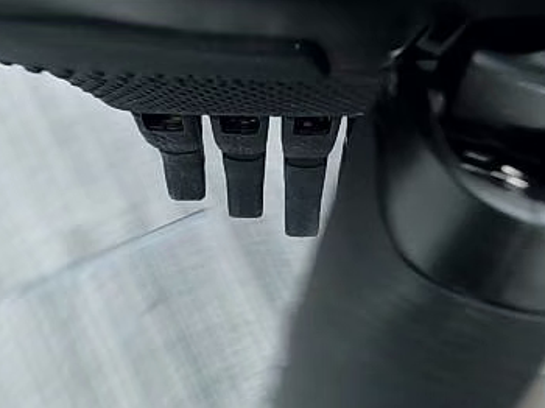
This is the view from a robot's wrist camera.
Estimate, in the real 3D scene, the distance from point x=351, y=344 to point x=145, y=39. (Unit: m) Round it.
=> 0.05 m
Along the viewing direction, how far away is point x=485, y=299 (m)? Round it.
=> 0.06 m
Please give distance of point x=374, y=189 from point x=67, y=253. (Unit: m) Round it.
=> 0.51 m
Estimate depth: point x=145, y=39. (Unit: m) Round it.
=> 0.06 m
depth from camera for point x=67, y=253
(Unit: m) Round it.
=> 0.52 m
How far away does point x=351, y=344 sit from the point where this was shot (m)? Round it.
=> 0.08 m
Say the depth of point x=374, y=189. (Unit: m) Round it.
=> 0.07 m
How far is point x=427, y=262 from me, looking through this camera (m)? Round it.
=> 0.06 m
